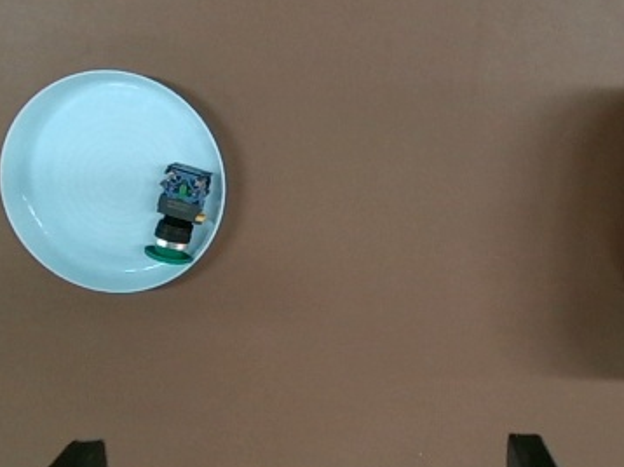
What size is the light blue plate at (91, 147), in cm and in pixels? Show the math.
Physical size ≈ 18.1 cm
Edge pixels: (0, 181), (223, 181)
Size in the image = 223 − 0 = 223 px
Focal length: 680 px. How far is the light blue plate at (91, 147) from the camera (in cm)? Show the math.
Distance = focal length × physical size / size in the image = 680 × 18.1 / 223 = 55.2 cm
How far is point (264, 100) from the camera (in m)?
0.556
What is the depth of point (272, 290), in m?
0.584
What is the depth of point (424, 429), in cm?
60.6
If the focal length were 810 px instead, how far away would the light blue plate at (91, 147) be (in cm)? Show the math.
Distance = focal length × physical size / size in the image = 810 × 18.1 / 223 = 65.7 cm
